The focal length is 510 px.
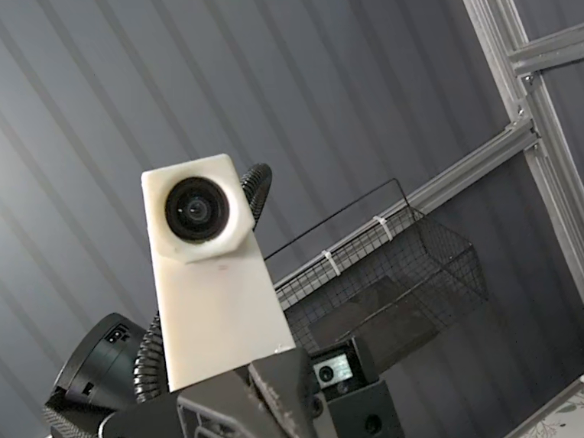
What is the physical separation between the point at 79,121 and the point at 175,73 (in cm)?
12.9

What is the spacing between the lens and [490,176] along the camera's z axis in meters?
0.771

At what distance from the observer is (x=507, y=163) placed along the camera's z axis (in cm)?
77.5

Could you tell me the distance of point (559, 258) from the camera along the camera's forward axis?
0.809 m

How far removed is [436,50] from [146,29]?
1.270ft

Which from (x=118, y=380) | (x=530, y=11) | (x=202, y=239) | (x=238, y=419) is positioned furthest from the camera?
(x=530, y=11)

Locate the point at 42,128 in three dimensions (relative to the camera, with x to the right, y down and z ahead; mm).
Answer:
(-296, -98, 661)

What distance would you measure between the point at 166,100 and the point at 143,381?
1.631 ft

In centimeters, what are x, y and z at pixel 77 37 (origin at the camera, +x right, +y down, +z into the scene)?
(-25.0, -19.9, 65.9)

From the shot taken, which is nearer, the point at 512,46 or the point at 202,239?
the point at 202,239

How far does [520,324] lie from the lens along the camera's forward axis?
0.804 meters

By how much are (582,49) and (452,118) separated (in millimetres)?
186

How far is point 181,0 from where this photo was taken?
0.675 meters

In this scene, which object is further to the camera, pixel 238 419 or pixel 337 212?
pixel 337 212

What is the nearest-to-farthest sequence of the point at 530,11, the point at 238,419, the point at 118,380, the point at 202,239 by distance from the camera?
the point at 238,419 → the point at 202,239 → the point at 118,380 → the point at 530,11

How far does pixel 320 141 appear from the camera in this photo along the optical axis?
717mm

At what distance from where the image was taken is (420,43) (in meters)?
0.732

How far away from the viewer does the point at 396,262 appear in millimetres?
742

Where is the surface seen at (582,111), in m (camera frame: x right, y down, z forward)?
(0.405, -0.138, 0.693)

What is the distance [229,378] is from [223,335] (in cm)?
2.6

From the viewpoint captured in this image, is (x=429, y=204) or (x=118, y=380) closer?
(x=118, y=380)

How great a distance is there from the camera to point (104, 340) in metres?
0.253

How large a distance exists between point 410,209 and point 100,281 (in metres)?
0.427
